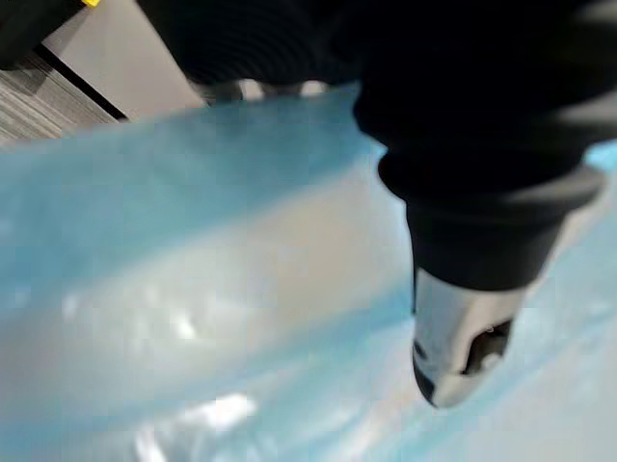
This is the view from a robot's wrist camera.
Is the gap between the camera and the surface at <528, 142> smaller than 1.7 cm? Answer: No
Is the gap between the camera and the surface at <102, 322> smaller than 10 cm? Answer: No
Is the gap between the camera and the surface at <183, 58> smaller than 9.6 cm? Answer: Yes
Is the gap between the camera and the surface at <29, 358> smaller than 6.2 cm? Answer: No
